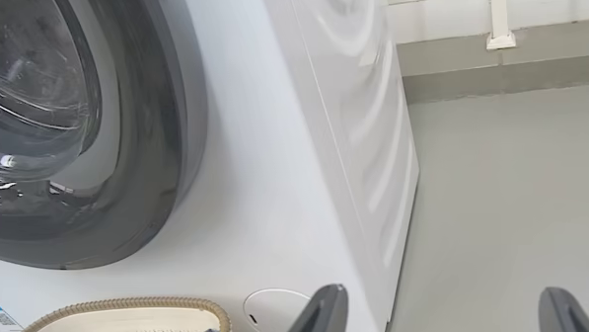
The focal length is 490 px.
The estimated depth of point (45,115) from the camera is 0.61 metres.
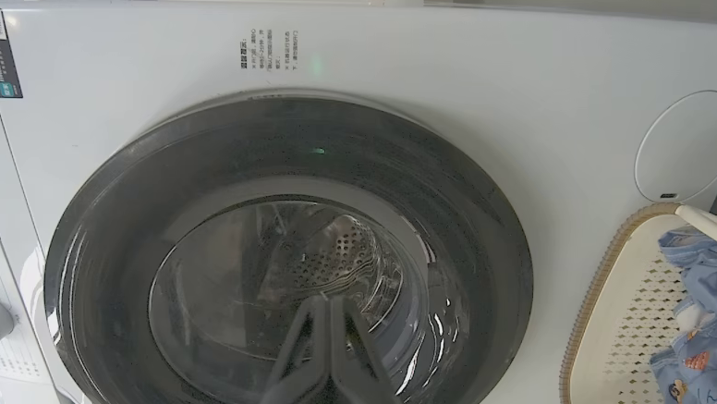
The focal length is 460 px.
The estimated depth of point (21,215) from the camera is 0.39 metres.
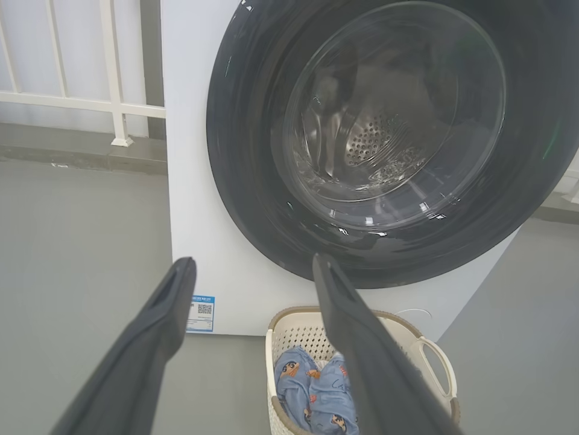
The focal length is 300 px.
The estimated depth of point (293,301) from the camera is 0.56 metres.
